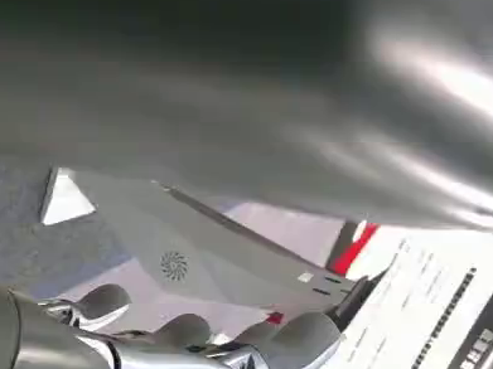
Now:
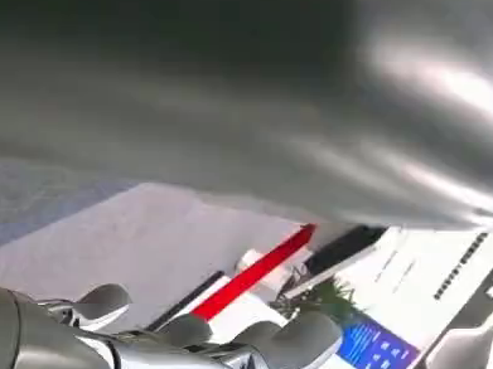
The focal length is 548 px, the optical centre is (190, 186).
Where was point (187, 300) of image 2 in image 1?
out of view
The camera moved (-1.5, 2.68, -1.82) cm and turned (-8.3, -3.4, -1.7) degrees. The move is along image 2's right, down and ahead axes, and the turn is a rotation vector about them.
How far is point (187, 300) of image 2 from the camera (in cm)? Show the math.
Same point in image 1: out of view, so can't triangulate
Depth ~ 388.0 cm
